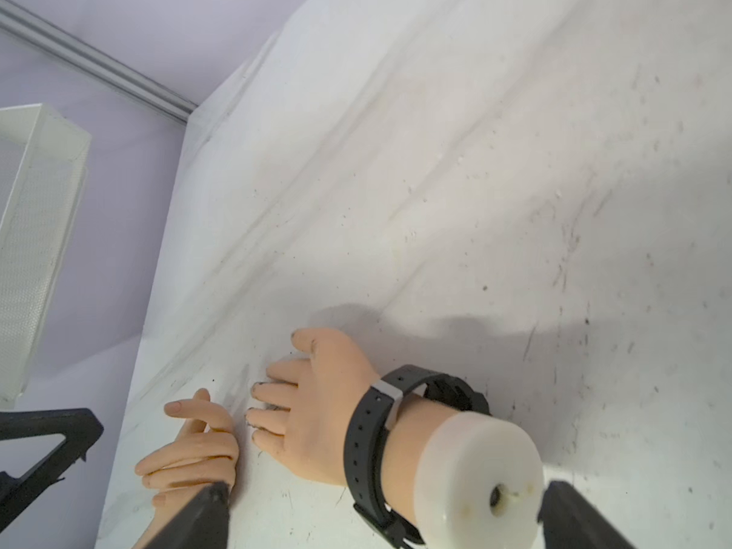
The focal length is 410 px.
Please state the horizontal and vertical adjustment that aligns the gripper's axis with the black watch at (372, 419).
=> 0.4cm to the left / 4.1cm down.
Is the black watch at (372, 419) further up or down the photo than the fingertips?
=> Up.
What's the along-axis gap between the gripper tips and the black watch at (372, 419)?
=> 6.7cm.
